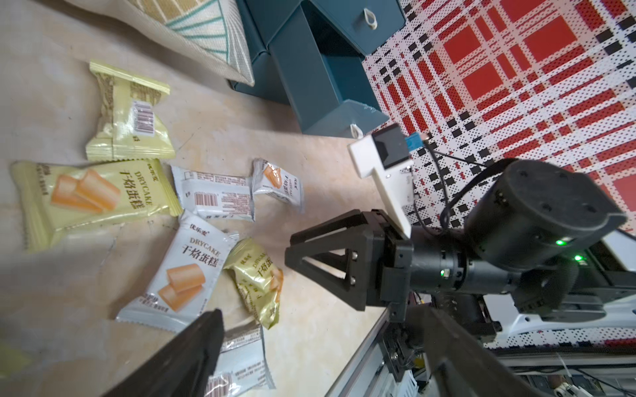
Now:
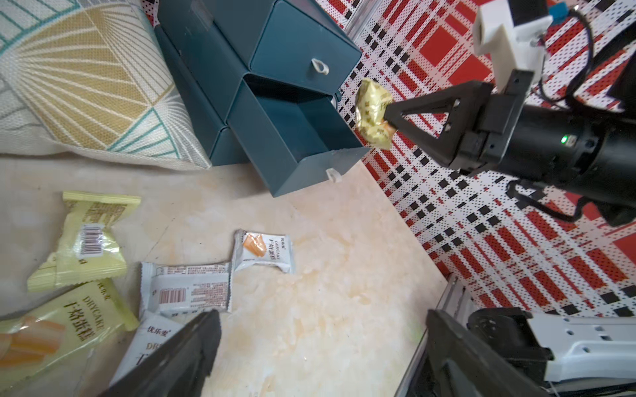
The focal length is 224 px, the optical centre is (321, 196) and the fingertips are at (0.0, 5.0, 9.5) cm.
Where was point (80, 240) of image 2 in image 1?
[133, 116]
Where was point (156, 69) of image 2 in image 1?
out of view
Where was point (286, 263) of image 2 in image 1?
[296, 201]
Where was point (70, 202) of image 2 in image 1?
[105, 75]
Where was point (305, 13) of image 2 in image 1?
out of view
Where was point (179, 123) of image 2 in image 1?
[236, 24]
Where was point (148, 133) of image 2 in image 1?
[208, 22]
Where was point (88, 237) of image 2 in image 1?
[141, 114]
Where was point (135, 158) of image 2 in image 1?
[187, 46]
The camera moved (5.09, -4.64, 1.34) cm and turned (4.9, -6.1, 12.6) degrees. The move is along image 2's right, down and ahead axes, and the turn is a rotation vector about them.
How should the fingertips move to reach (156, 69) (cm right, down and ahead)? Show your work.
Match in image 1: out of view, so can't triangulate
Depth by eye ≈ 21.2 cm
Right of the camera ≈ -15.7 cm
Down from the camera ≈ -11.2 cm
Offset = (right, down, depth) - fingertips = (-15.7, -11.2, 21.2) - (0.0, 5.0, 9.5) = (-15.7, -16.2, 11.7) cm
Between the fingers? no
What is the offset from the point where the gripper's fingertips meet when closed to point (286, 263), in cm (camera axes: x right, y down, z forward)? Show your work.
Match in image 1: (296, 201)
Lens distortion: small, but non-square pixels can throw off triangulation
Depth by eye ≈ 29.6 cm
Right of the camera ≈ -4.6 cm
Down from the camera ≈ 8.4 cm
Offset = (right, down, depth) - fingertips = (-4.6, 8.4, 29.6) - (0.0, 5.0, 9.5) = (-4.6, 3.4, 20.1) cm
Between the fingers? no
